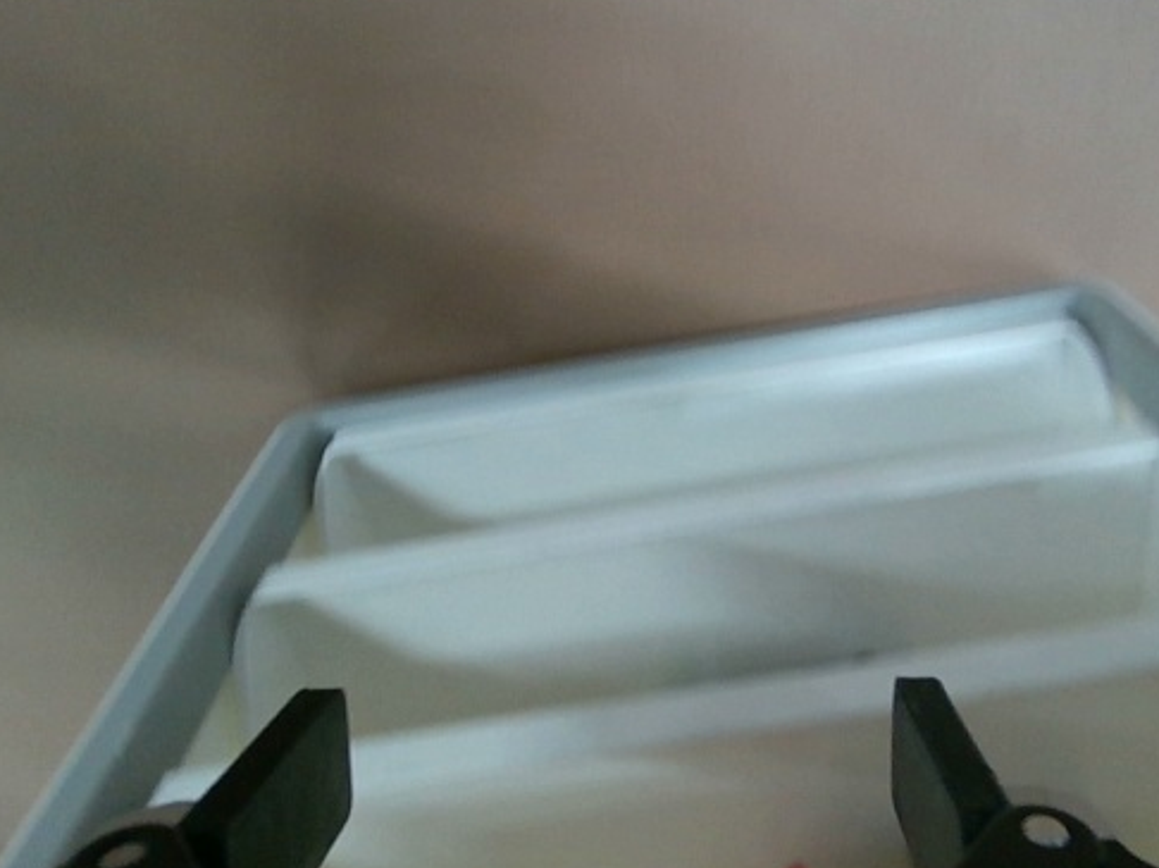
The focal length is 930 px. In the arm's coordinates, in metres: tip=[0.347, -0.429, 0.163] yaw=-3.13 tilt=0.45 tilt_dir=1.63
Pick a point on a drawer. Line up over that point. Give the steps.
Drawer: pixel (1155, 692)
Where the gripper would land: (639, 283)
Gap right in the image ≈ 0.105 m
Gap up in the image ≈ -0.015 m
Image right, in the arm's axes = (cos(yaw), sin(yaw)) = (cos(-3.13), sin(-3.13)) = (-1.000, -0.012)
Image up, in the arm's axes = (-sin(yaw), cos(yaw)) = (0.012, -1.000)
Move = gap right * image right + gap up * image up = 0.105 * (-1.000, -0.012) + (-0.015) * (0.012, -1.000) = (-0.105, 0.014) m
New position = tip + move = (0.347, -0.429) + (-0.105, 0.014) = (0.242, -0.415) m
Distance to move = sqrt((-0.105)^2 + 0.014^2) = 0.106 m
Lined up to begin with (within 0.02 m)? 0.106 >= 0.02, so no
